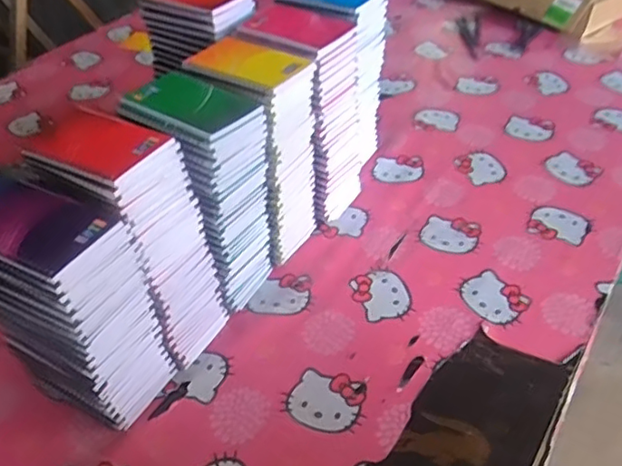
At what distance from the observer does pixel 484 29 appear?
1.389 meters

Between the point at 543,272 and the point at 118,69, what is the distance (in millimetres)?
998

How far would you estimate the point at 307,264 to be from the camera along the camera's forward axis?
840 millimetres

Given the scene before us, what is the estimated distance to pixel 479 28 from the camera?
4.619 feet

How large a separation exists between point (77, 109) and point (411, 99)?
0.652 meters

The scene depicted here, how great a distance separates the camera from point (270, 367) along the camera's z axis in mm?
713

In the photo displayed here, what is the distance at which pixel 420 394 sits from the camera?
0.675 metres

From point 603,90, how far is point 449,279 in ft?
2.228

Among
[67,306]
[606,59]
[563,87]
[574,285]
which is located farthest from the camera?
[606,59]

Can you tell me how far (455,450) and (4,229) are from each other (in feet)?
1.590

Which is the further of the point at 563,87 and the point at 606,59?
the point at 606,59

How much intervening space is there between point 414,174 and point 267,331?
15.23 inches

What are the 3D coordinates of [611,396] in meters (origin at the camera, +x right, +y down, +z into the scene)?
(0.851, 0.464, 1.736)

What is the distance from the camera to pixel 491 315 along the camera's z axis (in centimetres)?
76.3

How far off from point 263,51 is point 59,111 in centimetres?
64.7

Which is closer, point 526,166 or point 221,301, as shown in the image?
point 221,301

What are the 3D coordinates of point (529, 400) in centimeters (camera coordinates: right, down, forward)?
(23.9, 18.4, 67.3)

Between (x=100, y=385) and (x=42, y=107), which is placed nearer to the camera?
(x=100, y=385)

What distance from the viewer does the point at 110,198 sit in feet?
1.816

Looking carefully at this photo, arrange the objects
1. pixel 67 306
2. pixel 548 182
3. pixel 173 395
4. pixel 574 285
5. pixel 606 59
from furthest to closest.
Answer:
pixel 606 59 > pixel 548 182 > pixel 574 285 > pixel 173 395 > pixel 67 306

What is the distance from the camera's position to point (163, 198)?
61.1 cm

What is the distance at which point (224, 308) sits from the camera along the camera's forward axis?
754mm

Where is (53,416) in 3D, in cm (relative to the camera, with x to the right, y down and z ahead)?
(-28.4, 20.3, 67.8)
